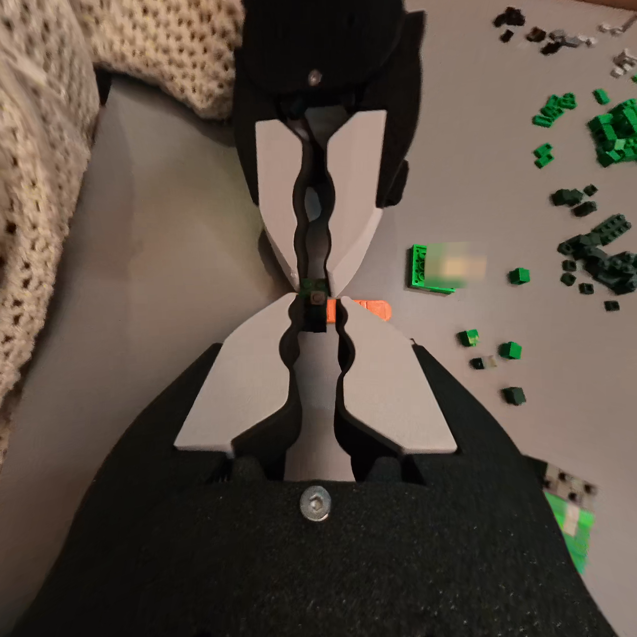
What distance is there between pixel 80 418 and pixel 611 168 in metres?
0.453

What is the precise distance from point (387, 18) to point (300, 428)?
0.522 feet

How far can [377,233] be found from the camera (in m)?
0.202

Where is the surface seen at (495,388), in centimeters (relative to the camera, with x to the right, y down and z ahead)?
(12.2, 4.8, 18.4)

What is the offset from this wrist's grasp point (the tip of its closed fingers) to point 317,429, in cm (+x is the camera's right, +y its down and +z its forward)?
(-0.1, 7.9, 2.4)

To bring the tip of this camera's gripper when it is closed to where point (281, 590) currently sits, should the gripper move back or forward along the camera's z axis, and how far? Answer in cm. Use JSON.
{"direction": "back", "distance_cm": 10.4}

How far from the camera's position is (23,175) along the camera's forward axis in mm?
124

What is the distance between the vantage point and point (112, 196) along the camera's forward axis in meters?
0.188

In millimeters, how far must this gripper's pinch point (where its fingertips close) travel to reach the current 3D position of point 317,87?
98

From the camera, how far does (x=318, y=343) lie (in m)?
0.179

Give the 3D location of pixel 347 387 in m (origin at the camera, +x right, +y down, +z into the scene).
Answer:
(0.008, 0.020, 0.078)

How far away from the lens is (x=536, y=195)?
22.5 cm

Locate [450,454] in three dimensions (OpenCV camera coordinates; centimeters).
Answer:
(3.1, 3.2, 6.2)

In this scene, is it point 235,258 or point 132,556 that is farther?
point 235,258

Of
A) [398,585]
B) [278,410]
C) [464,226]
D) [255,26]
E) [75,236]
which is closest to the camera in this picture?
[398,585]

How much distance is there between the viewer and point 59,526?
0.469 feet

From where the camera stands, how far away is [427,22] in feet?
0.846

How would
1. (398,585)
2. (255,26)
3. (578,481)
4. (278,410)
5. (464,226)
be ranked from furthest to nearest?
(464,226) > (578,481) > (255,26) > (278,410) > (398,585)

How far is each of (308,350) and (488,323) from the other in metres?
0.133

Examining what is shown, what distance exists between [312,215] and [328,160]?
0.223 ft

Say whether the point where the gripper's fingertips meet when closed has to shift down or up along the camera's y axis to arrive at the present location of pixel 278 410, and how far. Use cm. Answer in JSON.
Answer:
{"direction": "down", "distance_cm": 3.4}

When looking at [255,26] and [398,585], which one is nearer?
[398,585]

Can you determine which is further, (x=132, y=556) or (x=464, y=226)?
(x=464, y=226)

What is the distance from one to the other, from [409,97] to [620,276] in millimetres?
229

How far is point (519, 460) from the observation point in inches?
2.39

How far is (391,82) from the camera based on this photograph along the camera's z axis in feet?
0.381

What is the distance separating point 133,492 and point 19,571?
171 mm
